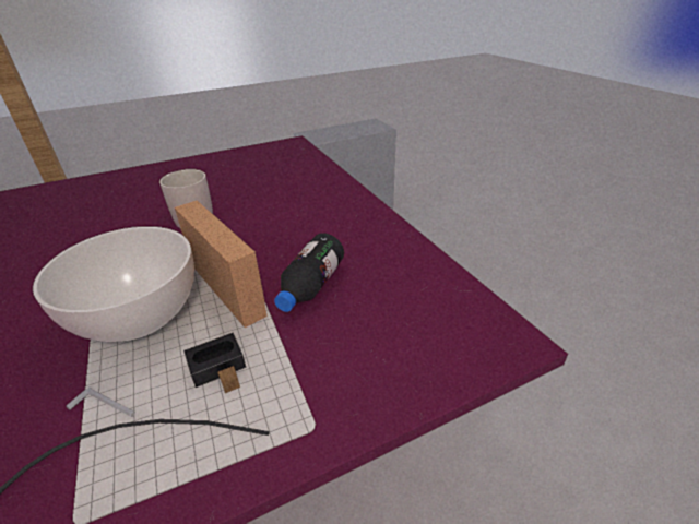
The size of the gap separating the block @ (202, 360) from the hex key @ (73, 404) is 74 mm.
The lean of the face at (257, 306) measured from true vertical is 0 deg.
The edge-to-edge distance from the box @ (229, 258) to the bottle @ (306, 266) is 15 mm.
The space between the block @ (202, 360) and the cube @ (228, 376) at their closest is 8 mm.
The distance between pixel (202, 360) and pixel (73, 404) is 162 mm.
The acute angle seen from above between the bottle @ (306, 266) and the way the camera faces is 24 deg.
